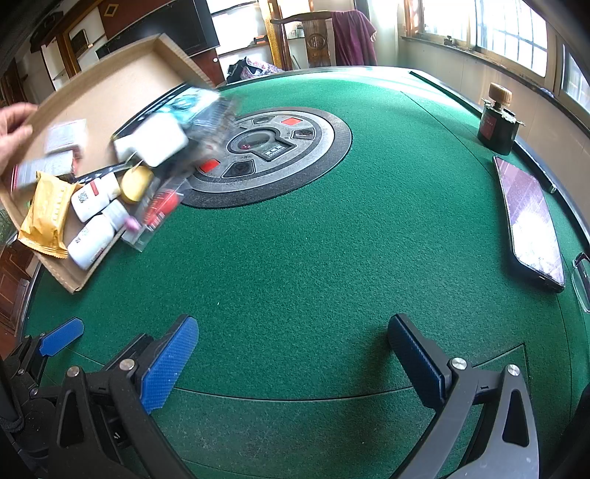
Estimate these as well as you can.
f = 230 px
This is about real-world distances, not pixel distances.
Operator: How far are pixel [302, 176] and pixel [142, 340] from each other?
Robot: Looks like 7.1 in.
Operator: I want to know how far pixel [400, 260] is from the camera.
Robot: Approximately 5.3 in.
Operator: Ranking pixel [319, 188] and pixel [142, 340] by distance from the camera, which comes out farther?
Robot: Pixel [319, 188].
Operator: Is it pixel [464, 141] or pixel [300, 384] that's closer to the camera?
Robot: Should be pixel [300, 384].
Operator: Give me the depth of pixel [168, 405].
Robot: Depth: 3.9 in.
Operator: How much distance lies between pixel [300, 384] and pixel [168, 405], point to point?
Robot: About 3.3 in apart.
